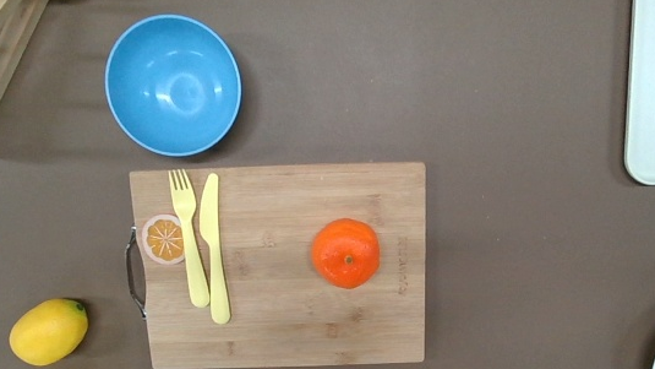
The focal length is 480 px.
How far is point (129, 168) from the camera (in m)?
0.536
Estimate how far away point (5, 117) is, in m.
0.525
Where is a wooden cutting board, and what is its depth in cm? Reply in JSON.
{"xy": [273, 326], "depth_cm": 56.3}
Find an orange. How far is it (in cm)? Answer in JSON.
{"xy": [347, 254], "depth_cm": 48.7}
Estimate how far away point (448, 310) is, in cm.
57.2
